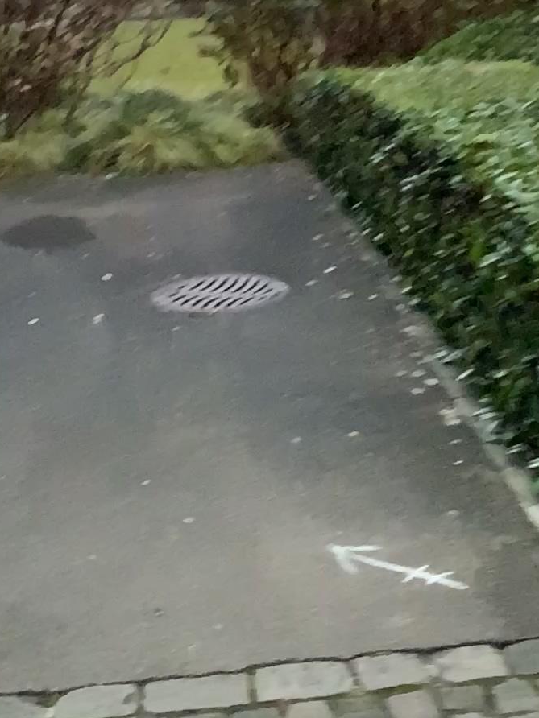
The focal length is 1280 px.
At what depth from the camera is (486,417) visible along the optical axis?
3.99 m

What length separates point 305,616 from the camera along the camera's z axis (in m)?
2.98

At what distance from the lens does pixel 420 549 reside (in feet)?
10.6

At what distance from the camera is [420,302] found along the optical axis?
4870mm

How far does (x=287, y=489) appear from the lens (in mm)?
3628

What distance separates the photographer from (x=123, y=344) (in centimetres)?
498

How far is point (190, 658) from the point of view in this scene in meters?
2.85
